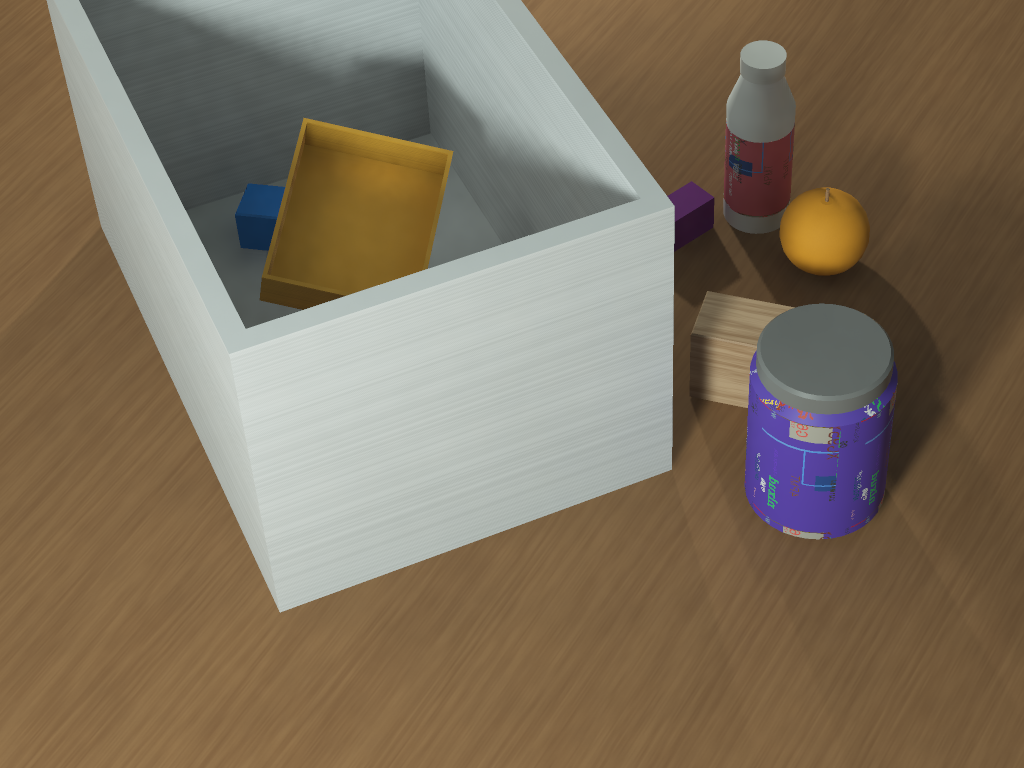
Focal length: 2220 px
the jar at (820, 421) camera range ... 1.26m
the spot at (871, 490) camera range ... 1.32m
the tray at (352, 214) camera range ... 1.41m
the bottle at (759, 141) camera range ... 1.47m
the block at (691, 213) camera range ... 1.51m
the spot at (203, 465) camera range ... 1.41m
